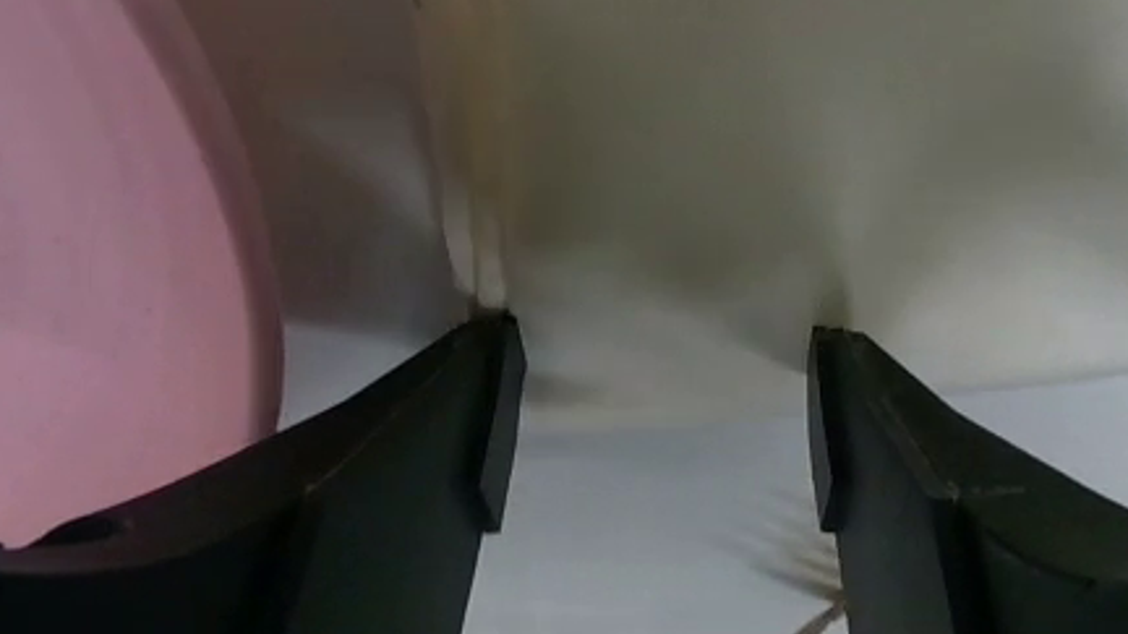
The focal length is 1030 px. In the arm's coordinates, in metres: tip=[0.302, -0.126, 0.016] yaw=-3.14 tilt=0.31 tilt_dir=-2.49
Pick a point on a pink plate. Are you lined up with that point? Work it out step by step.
Pink plate: at (74, 322)
Where the gripper would land: (649, 328)
Error right in the image ~ -0.073 m
Error up in the image ~ 0.018 m
Image right, in the arm's axes = (cos(yaw), sin(yaw)) = (cos(-3.14), sin(-3.14)) = (-1.000, -0.002)
Image up, in the arm's axes = (-sin(yaw), cos(yaw)) = (0.002, -1.000)
Move = error right * image right + error up * image up = -0.073 * (-1.000, -0.002) + 0.018 * (0.002, -1.000) = (0.073, -0.018) m
New position = tip + move = (0.302, -0.126) + (0.073, -0.018) = (0.375, -0.144) m
Length of the move = sqrt(0.073**2 + (-0.018)**2) = 0.075 m
Lined up (within 0.02 m)? 0.075 >= 0.02, so no
